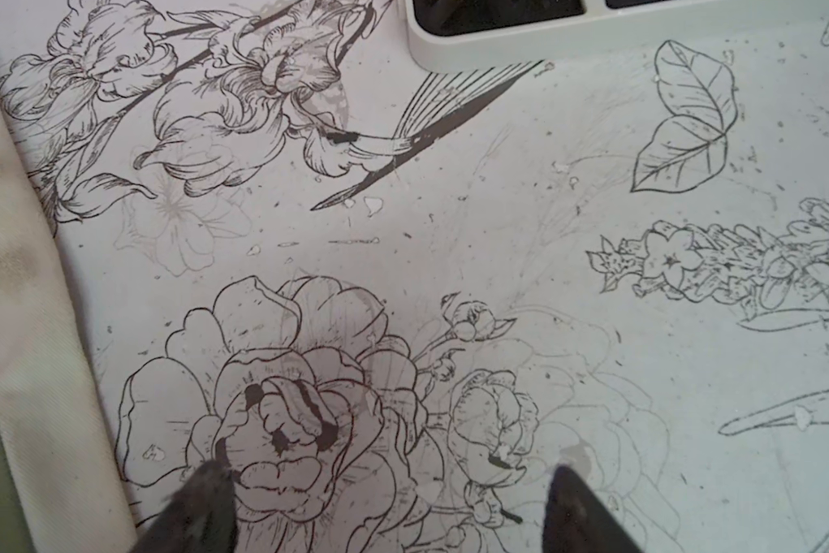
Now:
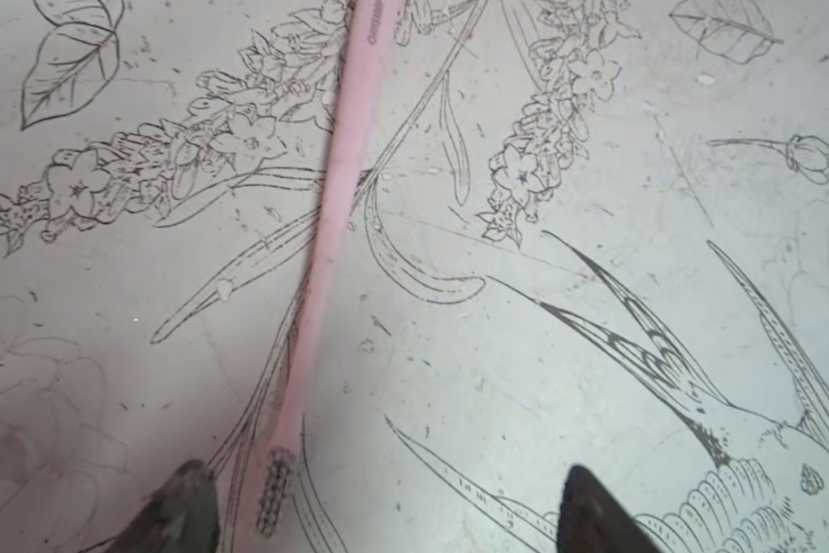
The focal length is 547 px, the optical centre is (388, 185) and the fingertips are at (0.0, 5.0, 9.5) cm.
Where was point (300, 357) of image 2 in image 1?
out of view
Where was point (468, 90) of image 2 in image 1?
out of view
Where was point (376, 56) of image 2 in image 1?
out of view
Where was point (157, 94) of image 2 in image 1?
[757, 202]
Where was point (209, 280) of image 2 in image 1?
[787, 401]
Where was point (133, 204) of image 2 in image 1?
[720, 294]
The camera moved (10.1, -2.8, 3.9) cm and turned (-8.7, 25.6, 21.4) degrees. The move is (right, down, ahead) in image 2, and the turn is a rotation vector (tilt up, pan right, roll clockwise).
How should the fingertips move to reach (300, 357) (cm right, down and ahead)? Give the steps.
In image 1: out of view, so can't triangulate
Estimated depth ~ 16.4 cm
Right of the camera ~ -2.6 cm
Down from the camera ~ 4.8 cm
Offset = (right, down, depth) - fingertips = (-2.6, 4.8, 16.4) - (0.0, 5.0, 9.5) = (-2.6, -0.2, 6.9) cm
Would the fingertips close on that exact spot? no
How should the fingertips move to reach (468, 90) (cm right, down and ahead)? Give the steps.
In image 1: out of view, so can't triangulate
Estimated depth ~ 20.0 cm
Right of the camera ~ 2.9 cm
Down from the camera ~ -3.3 cm
Offset = (right, down, depth) - fingertips = (2.9, -3.3, 20.0) - (0.0, 5.0, 9.5) = (2.9, -8.3, 10.5) cm
Would the fingertips close on that exact spot? no
